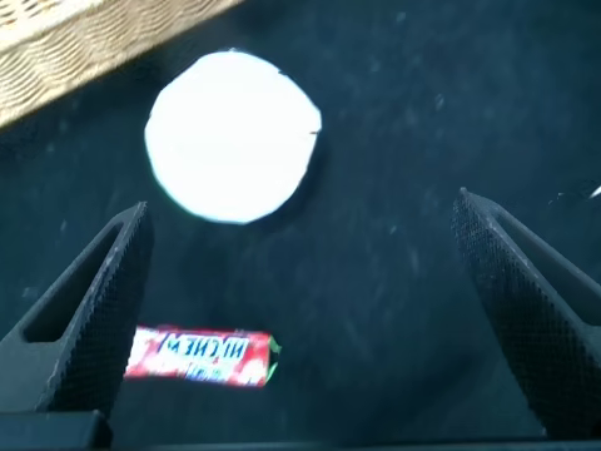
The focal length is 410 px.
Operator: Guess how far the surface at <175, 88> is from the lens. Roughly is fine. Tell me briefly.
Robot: About 24 cm from the camera.
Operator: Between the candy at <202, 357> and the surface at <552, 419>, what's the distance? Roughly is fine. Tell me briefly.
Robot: roughly 19 cm
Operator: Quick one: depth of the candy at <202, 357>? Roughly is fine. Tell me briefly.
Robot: Looks like 23 cm.
